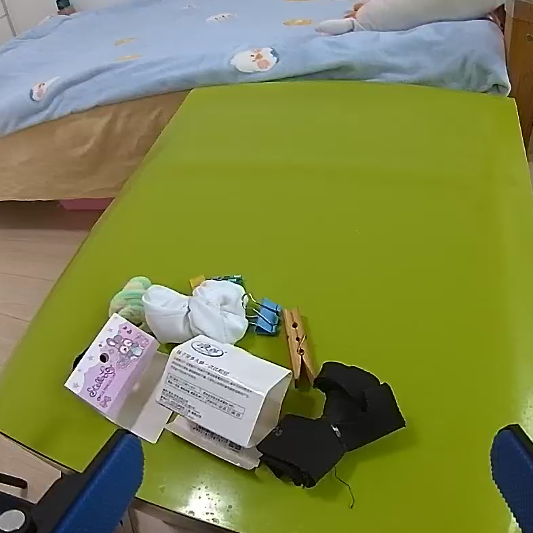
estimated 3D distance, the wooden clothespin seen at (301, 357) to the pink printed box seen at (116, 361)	125 millimetres
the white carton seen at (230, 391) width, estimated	71 millimetres
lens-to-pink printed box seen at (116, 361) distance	257 millimetres
